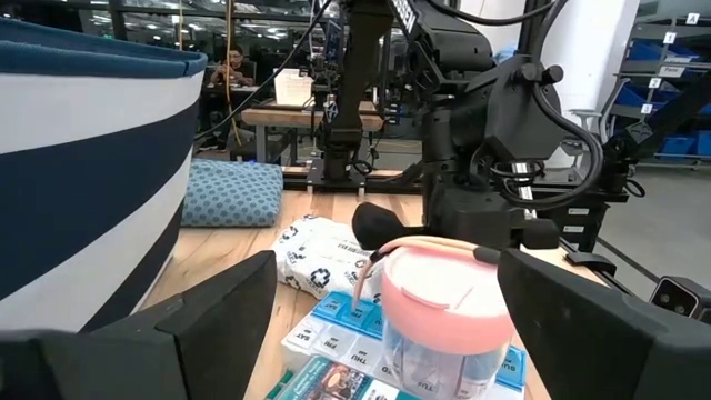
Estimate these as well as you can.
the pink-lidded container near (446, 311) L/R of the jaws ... right
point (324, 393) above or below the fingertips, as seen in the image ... below
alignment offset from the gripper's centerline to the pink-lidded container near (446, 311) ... right: 0.04 m, down: 0.07 m
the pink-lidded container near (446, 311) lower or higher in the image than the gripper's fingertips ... lower
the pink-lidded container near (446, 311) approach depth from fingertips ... 0.07 m
